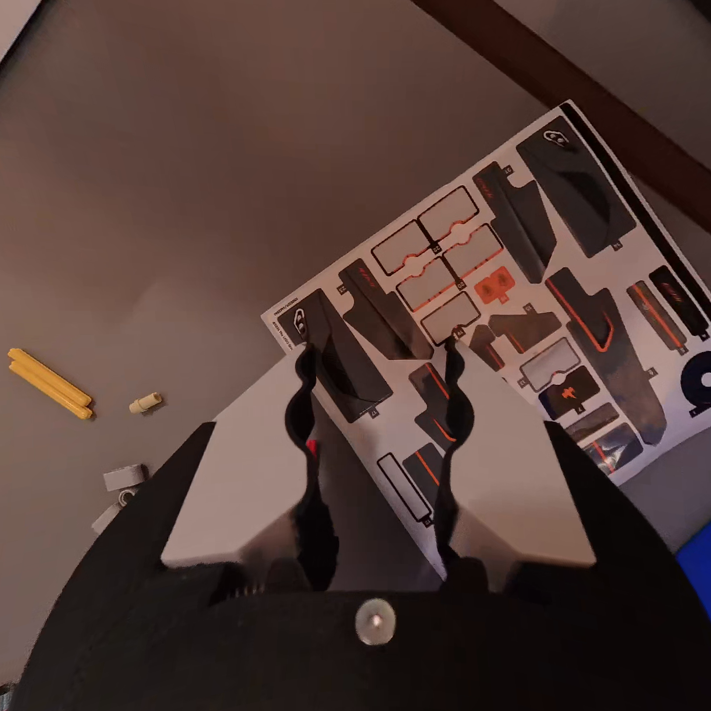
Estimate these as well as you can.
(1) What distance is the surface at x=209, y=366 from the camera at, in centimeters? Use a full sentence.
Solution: The range from the camera to the surface at x=209, y=366 is 16.2 cm.
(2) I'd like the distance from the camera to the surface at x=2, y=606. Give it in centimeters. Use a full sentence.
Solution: The camera is separated from the surface at x=2, y=606 by 16.8 cm.
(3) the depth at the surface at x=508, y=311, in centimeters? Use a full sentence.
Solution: The estimated depth of the surface at x=508, y=311 from the camera is 15.0 cm.
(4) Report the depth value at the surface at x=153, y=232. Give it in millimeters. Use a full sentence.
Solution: From the lens, the surface at x=153, y=232 is about 166 mm away.
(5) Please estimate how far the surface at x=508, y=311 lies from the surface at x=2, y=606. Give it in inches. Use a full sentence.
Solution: The estimated distance from the surface at x=2, y=606 to the surface at x=508, y=311 is 10.5 in.
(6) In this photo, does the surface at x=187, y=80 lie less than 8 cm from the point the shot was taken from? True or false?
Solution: False
